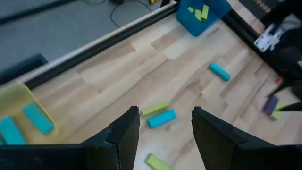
- Which direction and how far sideways to align the fingertips with the yellow tray at column 19, row 102, in meters? Leave out the unit. Use signs: + is right.
= -0.300
- distance camera the yellow tray at column 19, row 102
Answer in meters. Leave out the unit.
= 0.329
